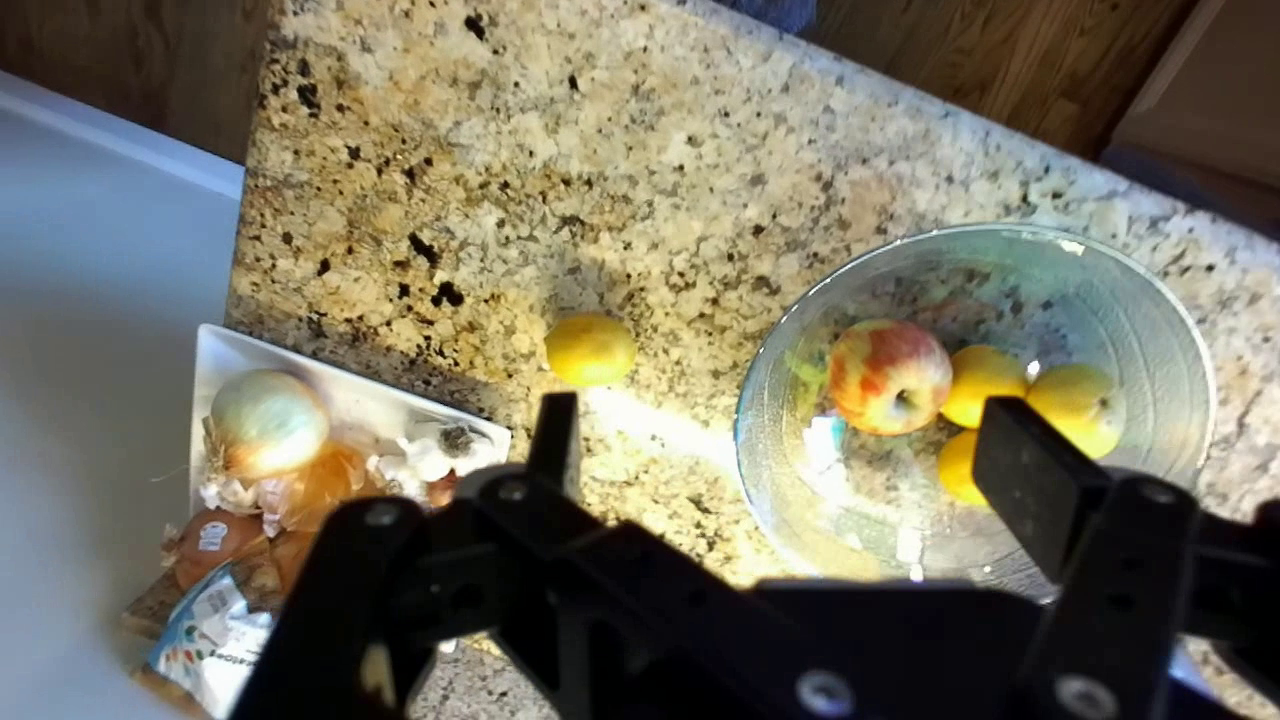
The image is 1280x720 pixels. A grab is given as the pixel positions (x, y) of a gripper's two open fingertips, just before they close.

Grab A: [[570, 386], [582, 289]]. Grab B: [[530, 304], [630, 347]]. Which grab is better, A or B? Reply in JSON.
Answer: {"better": "A", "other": "slips"}

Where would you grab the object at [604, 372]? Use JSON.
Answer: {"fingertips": [[559, 306], [623, 386]]}

